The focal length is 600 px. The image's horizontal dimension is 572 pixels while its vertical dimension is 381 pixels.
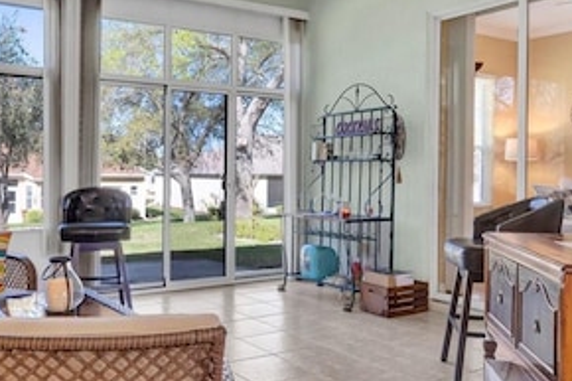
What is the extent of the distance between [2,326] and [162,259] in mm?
4871

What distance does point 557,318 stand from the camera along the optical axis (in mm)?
2092

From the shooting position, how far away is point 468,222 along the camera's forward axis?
18.7ft

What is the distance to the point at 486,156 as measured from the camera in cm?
585

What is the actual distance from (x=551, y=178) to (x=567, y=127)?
1.72 feet

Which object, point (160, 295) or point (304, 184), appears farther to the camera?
point (304, 184)

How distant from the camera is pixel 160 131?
5.74 meters

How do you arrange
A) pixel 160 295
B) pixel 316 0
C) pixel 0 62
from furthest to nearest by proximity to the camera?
pixel 316 0
pixel 160 295
pixel 0 62

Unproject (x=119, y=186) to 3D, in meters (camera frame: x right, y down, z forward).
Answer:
(-1.58, -0.04, 5.44)

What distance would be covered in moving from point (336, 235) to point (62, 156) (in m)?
2.76

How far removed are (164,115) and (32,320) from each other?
488 centimetres

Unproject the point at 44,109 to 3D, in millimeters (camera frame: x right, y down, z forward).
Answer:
(-2085, -696, 4856)

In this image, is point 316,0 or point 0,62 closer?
point 0,62

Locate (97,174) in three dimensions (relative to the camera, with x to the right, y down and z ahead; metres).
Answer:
(-1.68, -0.14, 5.08)

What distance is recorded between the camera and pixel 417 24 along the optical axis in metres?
5.61

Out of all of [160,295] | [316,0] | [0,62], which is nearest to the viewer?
[0,62]

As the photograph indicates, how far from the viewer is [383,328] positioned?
4.67m

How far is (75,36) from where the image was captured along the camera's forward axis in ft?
16.2

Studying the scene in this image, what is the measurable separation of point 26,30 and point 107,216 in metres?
1.74

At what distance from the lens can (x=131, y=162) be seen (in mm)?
5550

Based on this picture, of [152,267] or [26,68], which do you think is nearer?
[26,68]

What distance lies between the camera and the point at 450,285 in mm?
5586

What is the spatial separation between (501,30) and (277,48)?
2230 mm
